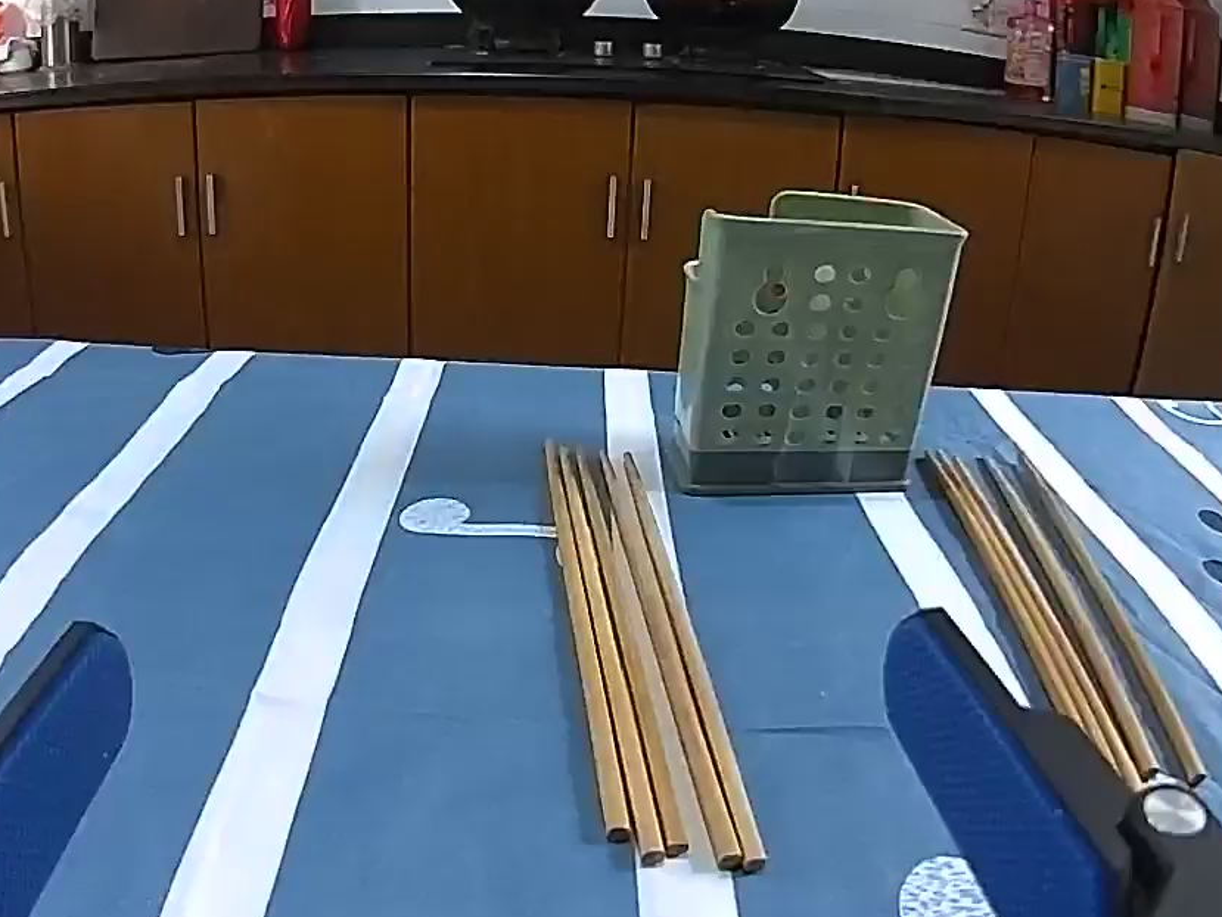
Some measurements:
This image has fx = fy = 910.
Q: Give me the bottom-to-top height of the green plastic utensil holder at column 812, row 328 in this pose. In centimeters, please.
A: 14 cm
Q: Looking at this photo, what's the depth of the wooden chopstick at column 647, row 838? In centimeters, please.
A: 24 cm
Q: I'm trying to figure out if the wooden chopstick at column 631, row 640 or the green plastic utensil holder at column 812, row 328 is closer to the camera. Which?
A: The wooden chopstick
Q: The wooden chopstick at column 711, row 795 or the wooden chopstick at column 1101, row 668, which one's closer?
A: The wooden chopstick at column 711, row 795
